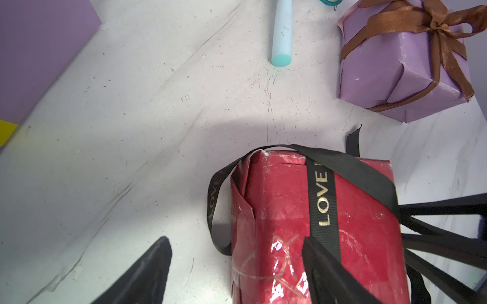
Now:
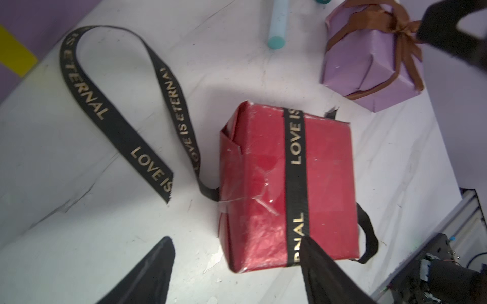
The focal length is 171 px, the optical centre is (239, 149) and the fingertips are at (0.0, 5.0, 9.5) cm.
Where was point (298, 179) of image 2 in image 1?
[327, 246]
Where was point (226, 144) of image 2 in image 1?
[237, 199]
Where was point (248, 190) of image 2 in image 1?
[266, 267]
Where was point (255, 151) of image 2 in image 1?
[272, 215]
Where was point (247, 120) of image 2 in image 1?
[262, 176]
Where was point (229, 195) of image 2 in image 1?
[243, 266]
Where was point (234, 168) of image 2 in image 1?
[247, 234]
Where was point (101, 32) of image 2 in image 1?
[86, 80]
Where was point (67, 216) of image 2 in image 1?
[55, 296]
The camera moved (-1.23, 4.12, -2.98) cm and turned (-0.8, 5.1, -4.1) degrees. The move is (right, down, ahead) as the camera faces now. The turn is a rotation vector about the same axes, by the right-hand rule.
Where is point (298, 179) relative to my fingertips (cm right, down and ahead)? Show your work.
In image 1: (327, 246)
Lens distortion: small
With the camera's turn undone = (327, 246) rotated by (0.8, -5.1, 4.1) degrees = (301, 244)
Disparity in y = 244 - 179 = 65 px
Pixels from centre = 244 - 149 = 95 px
Depth = (focal length · move down - pixels from centre · move ahead) / disparity = (171 · 4.12 - 95 · (-2.98)) / 65 = (704.52 - (-283.1)) / 65 = 987.62 / 65 = 15.2 cm
Right of the camera ≈ 5.2 cm
Down from the camera ≈ 2.5 cm
Offset = (right, down, depth) - fingertips = (5.2, 2.5, 15.2) - (0.0, 5.0, 9.5) = (5.2, -2.5, 5.7) cm
Between the fingers? no
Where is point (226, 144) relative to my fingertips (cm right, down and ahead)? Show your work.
In image 1: (237, 199)
Lens distortion: small
With the camera's turn undone = (237, 199) rotated by (0.8, -5.1, 4.1) degrees = (218, 196)
Disparity in y = 196 - 144 = 52 px
Pixels from centre = 196 - 149 = 47 px
Depth = (focal length · move down - pixels from centre · move ahead) / disparity = (171 · 4.12 - 47 · (-2.98)) / 52 = (704.52 - (-140.06)) / 52 = 844.58 / 52 = 16.2 cm
Right of the camera = (x - centre x) · depth / focal length = (226 - 239) · 16.2 / 171 = -1.2 cm
Down from the camera = (y - centre y) · depth / focal length = (144 - 149) · 16.2 / 171 = -0.5 cm
Offset = (right, down, depth) - fingertips = (-1.2, -0.5, 16.2) - (0.0, 5.0, 9.5) = (-1.2, -5.5, 6.7) cm
Between the fingers? no
